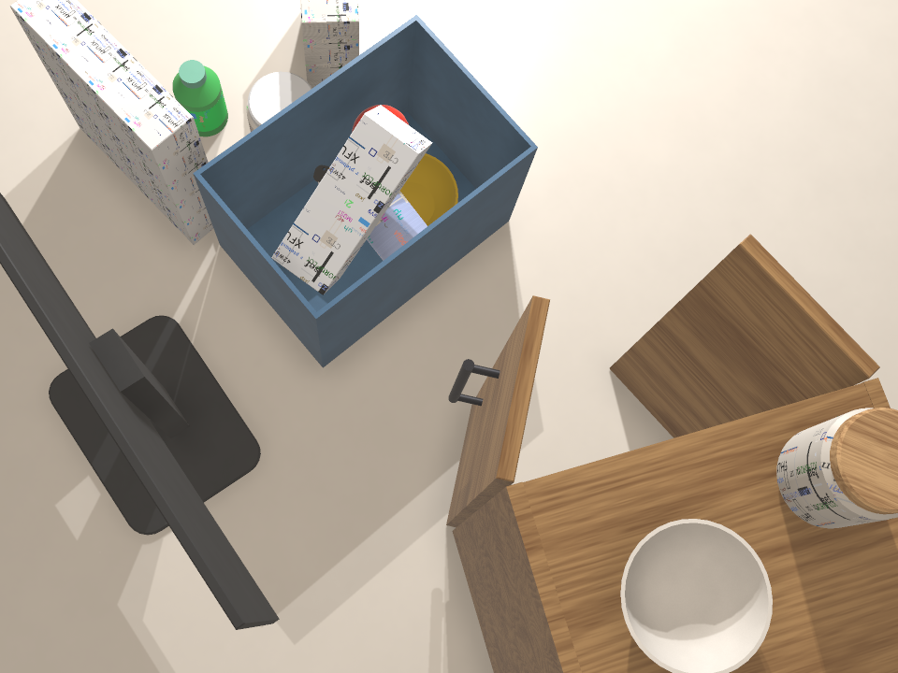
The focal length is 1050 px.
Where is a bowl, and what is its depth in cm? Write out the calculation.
Position in the image: (696, 597)
Opposite edges: (621, 595), (771, 595)
Apparent size = 771 - 621 = 150 px
Actual size ≈ 10.7 cm
Distance from the camera = focal length × actual size / apparent size = 1050 × 10.7 / 150 = 74.9 cm
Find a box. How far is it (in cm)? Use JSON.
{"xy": [121, 108], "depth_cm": 102.6}
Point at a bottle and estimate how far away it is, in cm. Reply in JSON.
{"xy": [201, 96], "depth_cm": 123.6}
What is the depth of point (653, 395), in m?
1.229
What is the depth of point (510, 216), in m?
1.308
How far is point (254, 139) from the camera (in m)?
1.099
